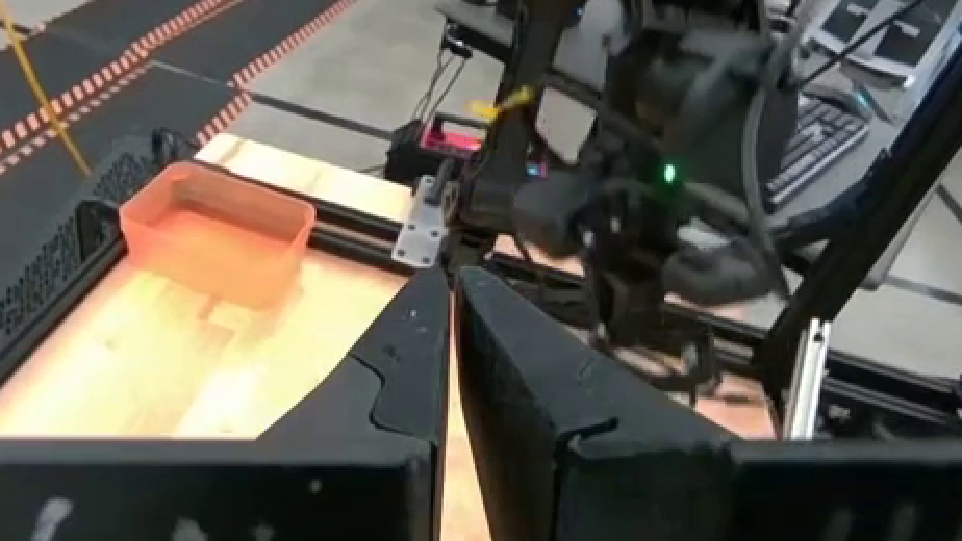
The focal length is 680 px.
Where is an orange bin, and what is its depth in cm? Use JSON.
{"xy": [217, 234], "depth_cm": 78.8}
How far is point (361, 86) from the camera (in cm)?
301.4
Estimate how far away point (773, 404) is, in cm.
73.2
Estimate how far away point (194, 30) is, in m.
3.168
